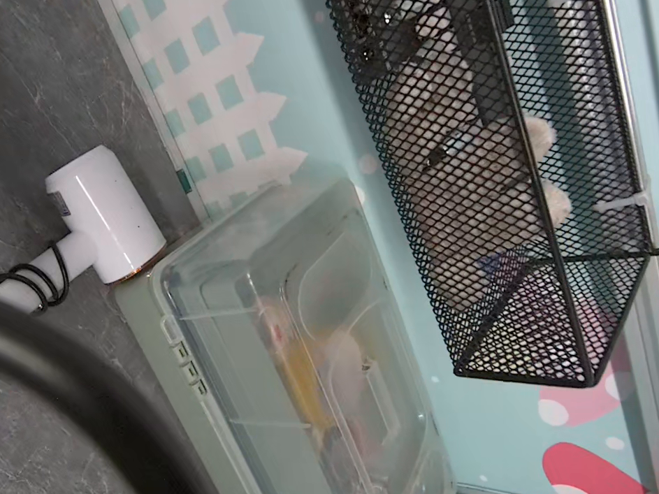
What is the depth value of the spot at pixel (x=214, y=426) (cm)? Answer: 42.9 cm
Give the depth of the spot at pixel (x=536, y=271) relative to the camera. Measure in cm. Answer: 27.7 cm
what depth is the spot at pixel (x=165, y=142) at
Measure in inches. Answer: 22.5 in
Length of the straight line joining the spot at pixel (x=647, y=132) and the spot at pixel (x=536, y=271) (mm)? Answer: 193 mm
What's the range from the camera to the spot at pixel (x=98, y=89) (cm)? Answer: 49.0 cm
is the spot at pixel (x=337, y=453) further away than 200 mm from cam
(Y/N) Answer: Y
